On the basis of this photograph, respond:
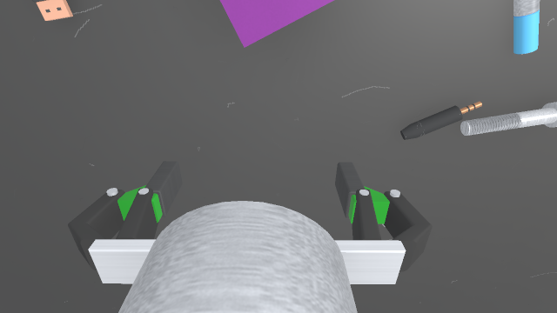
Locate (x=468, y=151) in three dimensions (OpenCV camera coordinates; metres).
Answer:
(0.133, -0.003, 0.199)

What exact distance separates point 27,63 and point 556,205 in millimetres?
382

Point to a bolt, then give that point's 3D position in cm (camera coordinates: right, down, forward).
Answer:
(512, 121), at (14.4, -2.2, 17.6)

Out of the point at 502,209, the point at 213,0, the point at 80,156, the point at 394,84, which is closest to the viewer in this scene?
the point at 213,0

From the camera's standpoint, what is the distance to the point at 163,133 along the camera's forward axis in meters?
0.189

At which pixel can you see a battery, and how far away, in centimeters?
(526, 25), 15.2 centimeters

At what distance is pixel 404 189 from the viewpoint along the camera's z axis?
214 millimetres

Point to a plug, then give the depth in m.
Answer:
[436, 121], 0.178 m

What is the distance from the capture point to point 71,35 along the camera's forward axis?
0.523 ft

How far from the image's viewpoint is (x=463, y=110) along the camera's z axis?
178 millimetres

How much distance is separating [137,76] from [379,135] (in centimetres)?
15.8

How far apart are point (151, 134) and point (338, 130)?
0.407ft

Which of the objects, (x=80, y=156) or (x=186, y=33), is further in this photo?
(x=80, y=156)

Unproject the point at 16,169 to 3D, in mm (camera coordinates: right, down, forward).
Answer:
(-184, 9, 201)

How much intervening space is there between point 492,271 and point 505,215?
68 mm

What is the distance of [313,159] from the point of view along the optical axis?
0.658 feet

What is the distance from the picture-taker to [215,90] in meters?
0.176

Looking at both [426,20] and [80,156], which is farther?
[80,156]

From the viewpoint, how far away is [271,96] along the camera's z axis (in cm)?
17.8

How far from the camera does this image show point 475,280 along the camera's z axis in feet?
0.871
